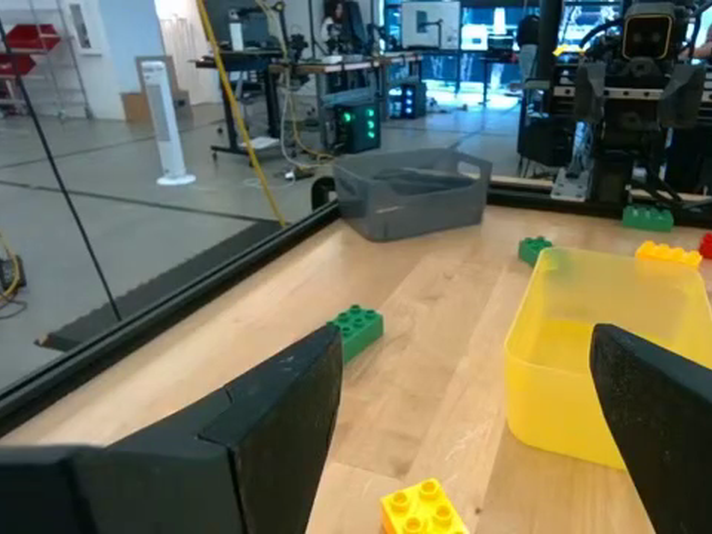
1. Would the lens need a longer focus distance for the yellow block at pixel (419, 512) than for the green block at pixel (359, 324)?
No.
2. Someone ordered these by distance from the lens, farthest first: the yellow block at pixel (419, 512), then the green block at pixel (359, 324). Is that correct or wrong?
Wrong.
